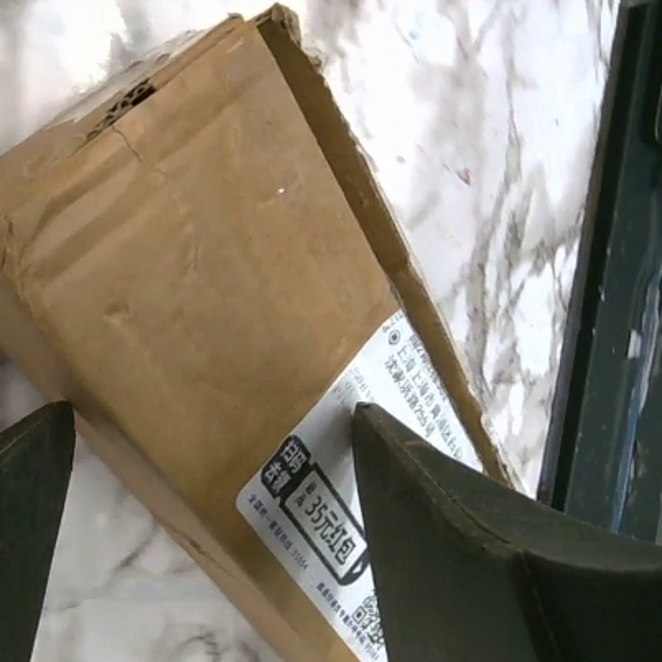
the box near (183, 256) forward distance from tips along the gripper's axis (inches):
0.3
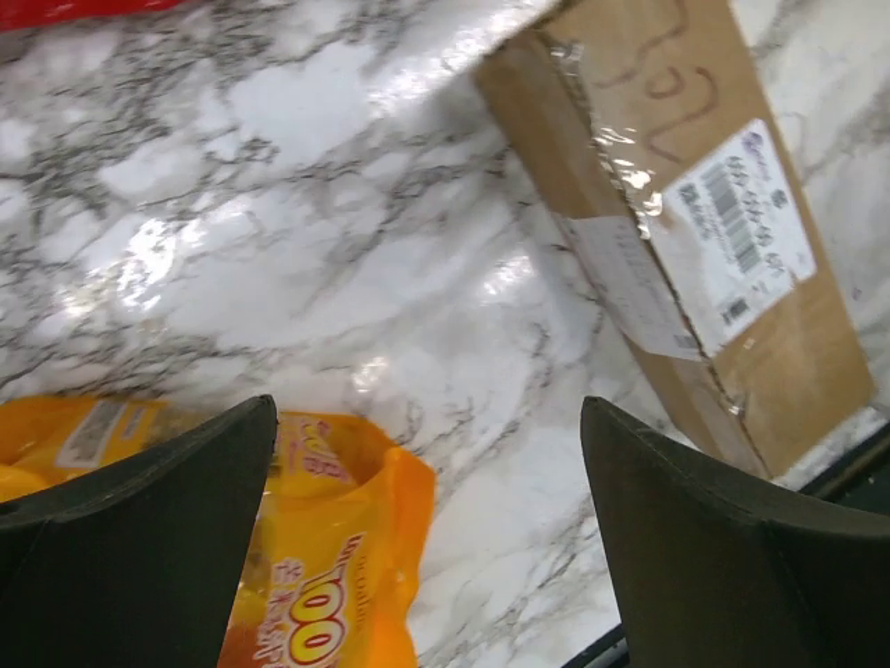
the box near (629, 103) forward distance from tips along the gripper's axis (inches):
4.2
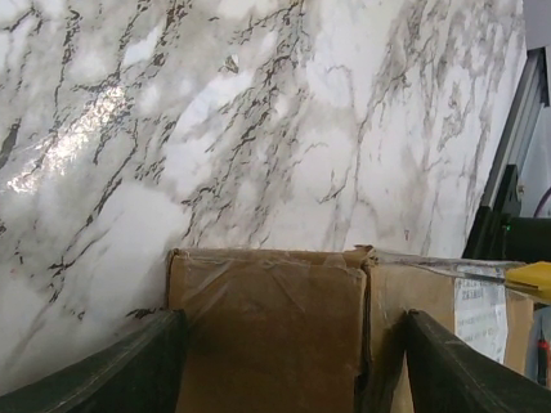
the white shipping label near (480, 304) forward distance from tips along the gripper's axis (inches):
1.4
